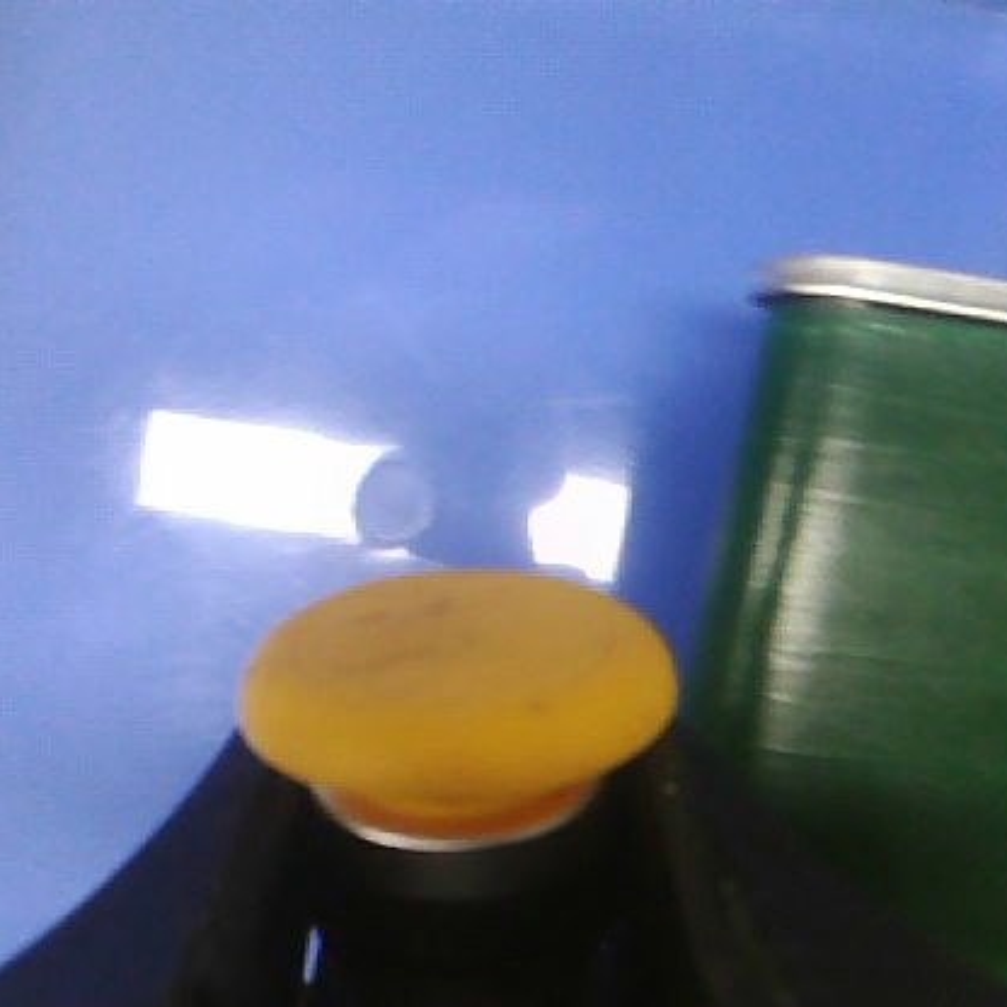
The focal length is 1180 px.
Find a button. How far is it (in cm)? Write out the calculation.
Position in the image: (458, 703)
Opposite edges: (240, 704), (676, 704)
Apparent size = 676 − 240 = 436 px
Actual size ≈ 3.9 cm
Depth = focal length × actual size ÷ apparent size = 1180 × 3.9 ÷ 436 = 10.6 cm
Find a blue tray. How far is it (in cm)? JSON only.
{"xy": [127, 328], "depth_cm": 23.7}
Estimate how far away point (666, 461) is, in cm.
23.3
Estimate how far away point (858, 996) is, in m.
0.071
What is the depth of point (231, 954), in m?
0.083
